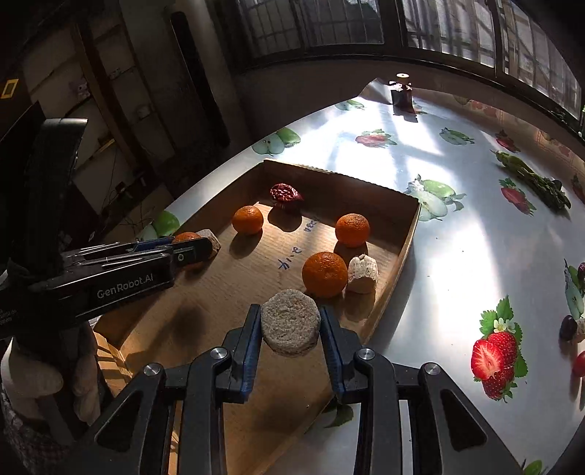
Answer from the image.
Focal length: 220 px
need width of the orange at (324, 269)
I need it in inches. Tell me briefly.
The estimated width of the orange at (324, 269) is 1.4 in.

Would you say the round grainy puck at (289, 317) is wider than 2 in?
nope

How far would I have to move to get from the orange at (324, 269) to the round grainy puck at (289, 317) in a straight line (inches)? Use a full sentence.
In the real scene, the orange at (324, 269) and the round grainy puck at (289, 317) are separated by 2.7 in, point to point.

